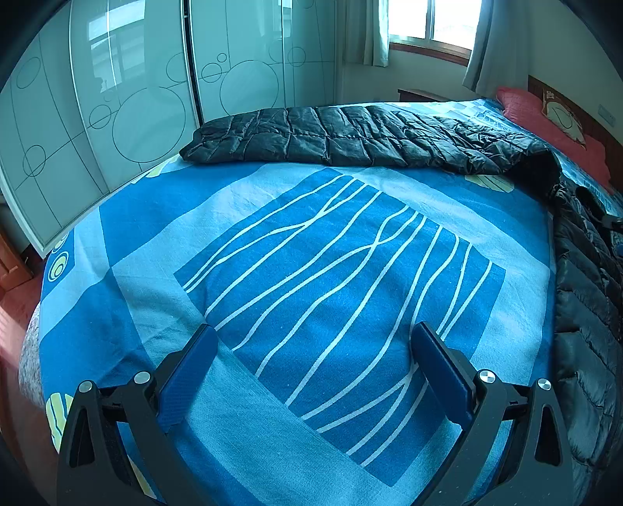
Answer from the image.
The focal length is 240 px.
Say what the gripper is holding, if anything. Nothing, it's empty.
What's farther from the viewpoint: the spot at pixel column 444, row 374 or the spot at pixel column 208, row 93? The spot at pixel column 208, row 93.
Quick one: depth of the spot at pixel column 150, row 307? 11.5 cm.
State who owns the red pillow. Can't tell from the photo.
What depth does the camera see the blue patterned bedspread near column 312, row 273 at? 12.7 cm.
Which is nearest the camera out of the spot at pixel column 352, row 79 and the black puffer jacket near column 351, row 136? The black puffer jacket near column 351, row 136.
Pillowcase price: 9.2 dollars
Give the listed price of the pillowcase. 9.2 dollars
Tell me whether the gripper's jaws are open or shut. The gripper's jaws are open.
